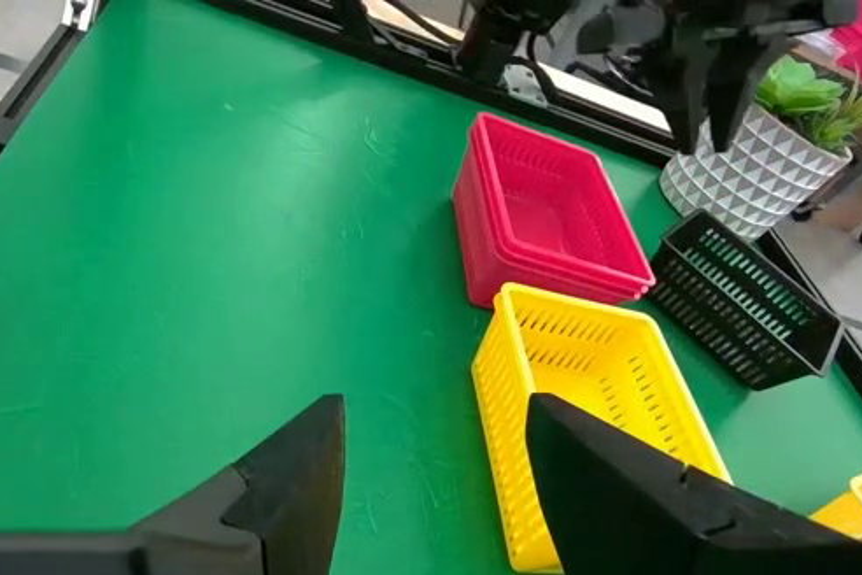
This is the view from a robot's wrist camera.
(1) Tell me, which is farther from the gripper's fingertips: the yellow basket at (575, 349) or the black basket at (789, 349)?
Solution: black basket
(2) In the image, to move the black basket at (789, 349) to the middle-row red basket at (524, 169), is the direction down or up?
Solution: up
(3) The middle-row red basket at (524, 169) is the destination. Which way should the black basket at (789, 349) be pushed: left or right?
Solution: left
